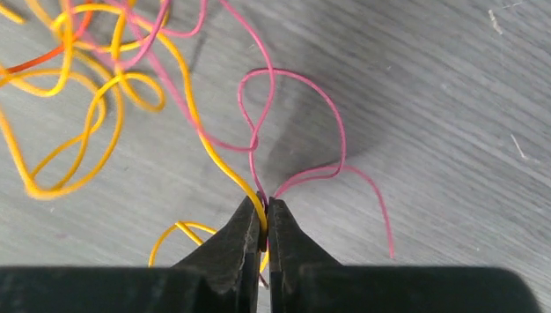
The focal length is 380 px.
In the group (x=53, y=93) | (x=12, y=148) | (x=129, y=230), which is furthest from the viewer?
(x=129, y=230)

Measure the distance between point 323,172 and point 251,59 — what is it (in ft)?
0.179

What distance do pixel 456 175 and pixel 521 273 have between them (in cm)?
6.8

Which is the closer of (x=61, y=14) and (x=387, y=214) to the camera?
(x=61, y=14)

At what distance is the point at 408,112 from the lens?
13.3 centimetres

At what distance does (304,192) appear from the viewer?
165 millimetres

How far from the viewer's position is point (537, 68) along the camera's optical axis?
0.382ft

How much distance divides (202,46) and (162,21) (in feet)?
0.049

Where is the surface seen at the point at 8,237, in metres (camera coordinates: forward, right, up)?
(0.230, -0.165, -0.050)

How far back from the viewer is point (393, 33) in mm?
118

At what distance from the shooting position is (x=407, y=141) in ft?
0.460

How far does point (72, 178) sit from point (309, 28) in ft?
0.452

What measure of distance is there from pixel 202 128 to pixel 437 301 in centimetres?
12.9

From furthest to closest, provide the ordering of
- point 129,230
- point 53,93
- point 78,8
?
point 129,230 > point 53,93 > point 78,8

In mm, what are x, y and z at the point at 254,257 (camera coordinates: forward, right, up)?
(85, -5, -23)

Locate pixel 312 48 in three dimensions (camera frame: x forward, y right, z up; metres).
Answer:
(0.125, 0.012, 0.035)

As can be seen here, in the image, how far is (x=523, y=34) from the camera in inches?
4.39

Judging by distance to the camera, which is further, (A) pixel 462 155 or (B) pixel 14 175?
(B) pixel 14 175

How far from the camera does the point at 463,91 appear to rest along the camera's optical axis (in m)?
0.125

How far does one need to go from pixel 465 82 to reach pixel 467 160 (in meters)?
0.032

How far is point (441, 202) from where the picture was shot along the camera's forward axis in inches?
6.09

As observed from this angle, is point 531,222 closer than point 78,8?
No

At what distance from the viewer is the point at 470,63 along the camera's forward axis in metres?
0.119
